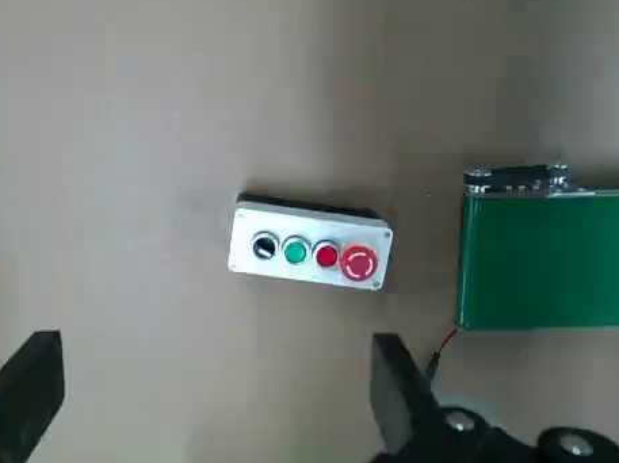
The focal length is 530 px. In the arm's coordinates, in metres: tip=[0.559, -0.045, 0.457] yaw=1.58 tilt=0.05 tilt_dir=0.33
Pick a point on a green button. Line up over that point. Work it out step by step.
Green button: at (295, 251)
Where the gripper would land: (241, 144)
Gap right in the picture ≈ 0.057 m
Gap up in the picture ≈ -0.104 m
Picture right, in the arm's axes = (cos(yaw), sin(yaw)) = (cos(1.58), sin(1.58)) = (-0.009, 1.000)
Picture up, in the arm's axes = (-sin(yaw), cos(yaw)) = (-1.000, -0.009)
Move = gap right · picture right + gap up · picture up = 0.057 · (-0.009, 1.000) + (-0.104) · (-1.000, -0.009) = (0.103, 0.058) m
New position = tip + move = (0.559, -0.045) + (0.103, 0.058) = (0.662, 0.013) m
Distance to move = √(0.103² + 0.058²) = 0.118 m
Lined up to begin with (within 0.02 m)? 0.118 ≥ 0.02, so no
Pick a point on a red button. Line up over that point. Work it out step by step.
Red button: at (359, 261)
Where the gripper would land: (241, 144)
Gap right in the picture ≈ 0.122 m
Gap up in the picture ≈ -0.111 m
Picture right, in the arm's axes = (cos(yaw), sin(yaw)) = (cos(1.58), sin(1.58)) = (-0.009, 1.000)
Picture up, in the arm's axes = (-sin(yaw), cos(yaw)) = (-1.000, -0.009)
Move = gap right · picture right + gap up · picture up = 0.122 · (-0.009, 1.000) + (-0.111) · (-1.000, -0.009) = (0.110, 0.123) m
New position = tip + move = (0.559, -0.045) + (0.110, 0.123) = (0.669, 0.078) m
Distance to move = √(0.110² + 0.123²) = 0.165 m
Lined up to begin with (within 0.02 m)? 0.165 ≥ 0.02, so no
